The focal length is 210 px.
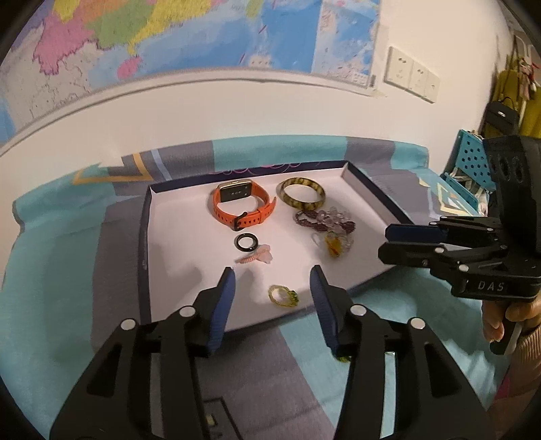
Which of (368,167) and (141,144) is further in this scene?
(368,167)

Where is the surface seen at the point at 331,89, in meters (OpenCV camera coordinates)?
(0.106, -0.228, 0.305)

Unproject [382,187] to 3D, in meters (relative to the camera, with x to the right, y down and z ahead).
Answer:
(0.196, -0.055, 0.327)

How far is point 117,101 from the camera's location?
19.3 cm

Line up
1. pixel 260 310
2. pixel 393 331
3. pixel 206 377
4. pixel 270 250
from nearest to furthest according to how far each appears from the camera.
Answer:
pixel 393 331 < pixel 206 377 < pixel 260 310 < pixel 270 250

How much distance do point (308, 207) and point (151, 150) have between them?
0.779 ft

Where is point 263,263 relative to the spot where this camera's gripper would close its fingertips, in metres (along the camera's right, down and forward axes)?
(-0.007, 0.008, 0.064)

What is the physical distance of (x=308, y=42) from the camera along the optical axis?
233mm

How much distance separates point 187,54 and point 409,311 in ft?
1.328

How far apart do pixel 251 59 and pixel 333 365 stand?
366 millimetres

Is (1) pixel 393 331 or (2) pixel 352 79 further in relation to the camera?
(2) pixel 352 79

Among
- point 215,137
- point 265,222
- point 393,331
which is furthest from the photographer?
point 215,137

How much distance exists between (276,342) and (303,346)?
22mm

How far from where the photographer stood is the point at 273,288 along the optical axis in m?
0.176

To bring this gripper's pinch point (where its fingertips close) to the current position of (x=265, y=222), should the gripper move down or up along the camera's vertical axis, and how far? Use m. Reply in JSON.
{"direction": "up", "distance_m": 0.030}

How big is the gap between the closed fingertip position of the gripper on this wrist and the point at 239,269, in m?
0.065

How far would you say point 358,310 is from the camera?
75mm

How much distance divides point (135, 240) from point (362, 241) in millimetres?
259

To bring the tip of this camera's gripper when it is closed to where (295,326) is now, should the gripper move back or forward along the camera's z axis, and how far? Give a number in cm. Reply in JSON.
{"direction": "forward", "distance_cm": 2.4}

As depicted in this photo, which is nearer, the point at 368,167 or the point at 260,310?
the point at 260,310

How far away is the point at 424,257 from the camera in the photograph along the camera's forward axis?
113 millimetres

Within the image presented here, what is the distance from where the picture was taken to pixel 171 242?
19.7cm

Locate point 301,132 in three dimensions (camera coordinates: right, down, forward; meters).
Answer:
(0.053, -0.151, 0.344)

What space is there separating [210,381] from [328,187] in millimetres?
283

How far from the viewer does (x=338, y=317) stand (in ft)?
0.245

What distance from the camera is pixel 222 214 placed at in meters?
0.217

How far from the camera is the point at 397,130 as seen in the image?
16.59 inches
